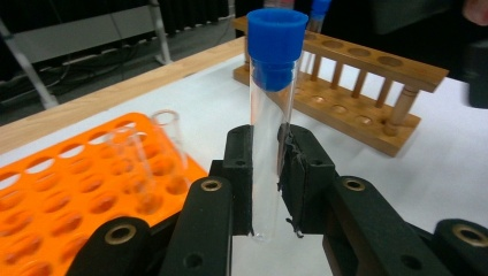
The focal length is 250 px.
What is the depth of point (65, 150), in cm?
20.5
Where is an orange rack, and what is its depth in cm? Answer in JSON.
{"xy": [68, 192], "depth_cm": 17.1}
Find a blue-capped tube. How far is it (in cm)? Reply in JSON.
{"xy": [276, 25], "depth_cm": 5.3}
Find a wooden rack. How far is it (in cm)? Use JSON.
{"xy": [379, 123], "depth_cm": 27.5}
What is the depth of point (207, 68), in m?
0.45
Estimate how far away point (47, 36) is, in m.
1.27
